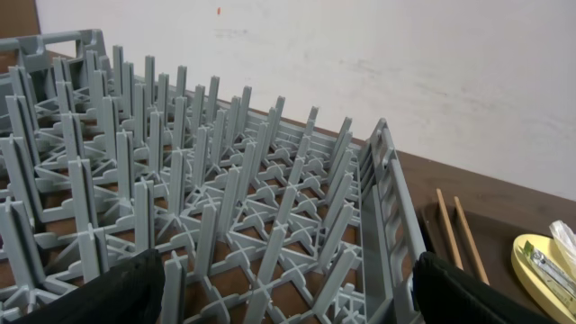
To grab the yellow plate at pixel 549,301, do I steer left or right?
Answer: right
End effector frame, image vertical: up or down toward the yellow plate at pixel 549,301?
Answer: down
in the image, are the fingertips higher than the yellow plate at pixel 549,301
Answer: yes
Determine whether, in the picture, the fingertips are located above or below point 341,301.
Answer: above
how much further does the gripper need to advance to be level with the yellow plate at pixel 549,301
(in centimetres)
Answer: 15.7
